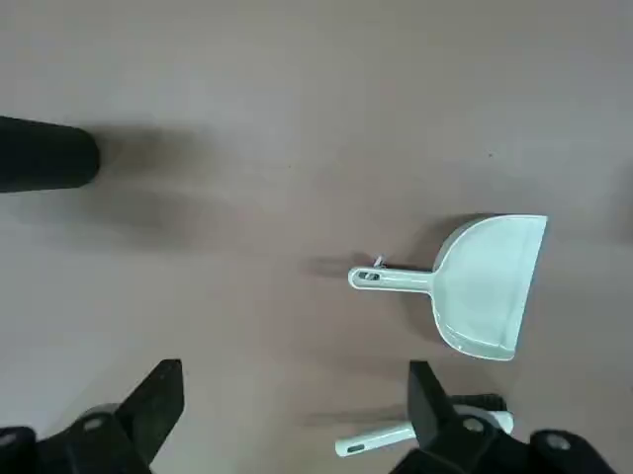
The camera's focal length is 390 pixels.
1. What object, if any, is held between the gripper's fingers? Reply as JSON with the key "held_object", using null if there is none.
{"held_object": null}
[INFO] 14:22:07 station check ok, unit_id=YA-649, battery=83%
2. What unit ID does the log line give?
YA-649
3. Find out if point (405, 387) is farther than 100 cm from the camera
No.
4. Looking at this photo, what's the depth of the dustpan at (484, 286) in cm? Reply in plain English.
The distance from the camera to the dustpan at (484, 286) comes out to 60.5 cm.
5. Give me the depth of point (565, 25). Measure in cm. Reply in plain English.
Point (565, 25) appears at a camera distance of 53.5 cm.
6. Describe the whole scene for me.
A pale mint-green dustpan lies on a plain, light greyish-beige surface, with a pale-handled brush nearby that is partly hidden behind a black gripper finger. The gripper's two dark fingers come in from the bottom of the view. A dark, rounded cylindrical object reaches in from the left edge.
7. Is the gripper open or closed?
It's open.
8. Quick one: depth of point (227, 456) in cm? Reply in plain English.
The distance from the camera to point (227, 456) is 68.4 cm.
